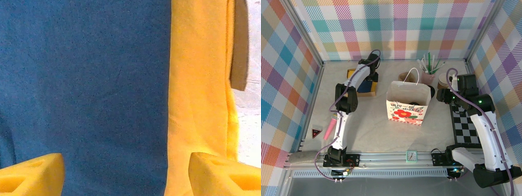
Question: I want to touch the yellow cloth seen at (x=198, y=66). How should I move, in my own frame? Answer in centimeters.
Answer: Right 3.2 centimeters; up 4.2 centimeters; forward 1.6 centimeters

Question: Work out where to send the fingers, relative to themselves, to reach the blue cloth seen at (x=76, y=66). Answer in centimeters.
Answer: Left 2.5 centimeters; up 3.6 centimeters; forward 3.1 centimeters

